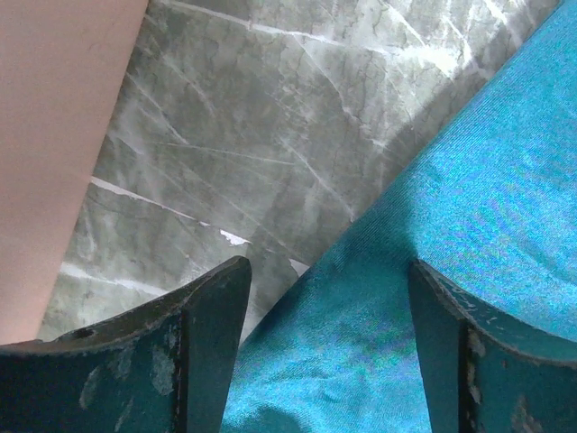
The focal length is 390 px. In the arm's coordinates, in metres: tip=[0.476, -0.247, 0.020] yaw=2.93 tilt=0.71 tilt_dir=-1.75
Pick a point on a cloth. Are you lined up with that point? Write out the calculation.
Cloth: pixel (555, 203)
Spot straight below the gripper: (327, 264)
Offset right in the picture ≈ 0.087 m
Offset up in the picture ≈ 0.025 m
Picture right, in the arm's axes = (cos(yaw), sin(yaw)) = (cos(2.93), sin(2.93)) = (-0.978, 0.210)
Picture up, in the arm's axes = (-sin(yaw), cos(yaw)) = (-0.210, -0.978)
Move = offset right × picture right + offset up × picture up = 0.087 × (-0.978, 0.210) + 0.025 × (-0.210, -0.978) = (-0.090, -0.006) m
Goal = tip + move = (0.476, -0.247) + (-0.090, -0.006) = (0.386, -0.253) m
Distance to move = √((-0.090)² + (-0.006)²) = 0.090 m
Lined up (within 0.02 m)? 0.090 ≥ 0.02, so no
